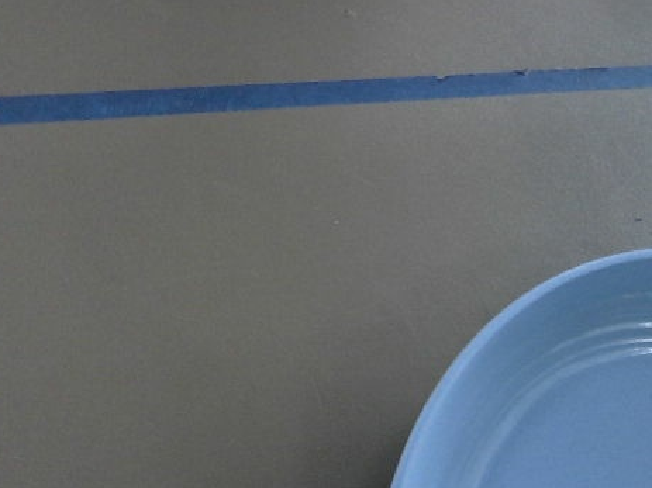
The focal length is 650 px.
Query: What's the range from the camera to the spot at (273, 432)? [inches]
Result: 7.3 inches
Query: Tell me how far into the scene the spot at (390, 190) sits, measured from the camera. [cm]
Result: 21.7 centimeters
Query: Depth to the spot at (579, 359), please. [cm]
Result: 19.3 centimeters
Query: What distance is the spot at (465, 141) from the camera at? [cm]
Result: 22.8 centimeters
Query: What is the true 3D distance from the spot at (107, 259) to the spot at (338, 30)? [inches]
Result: 4.5 inches
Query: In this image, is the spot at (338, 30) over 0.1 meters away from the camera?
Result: Yes
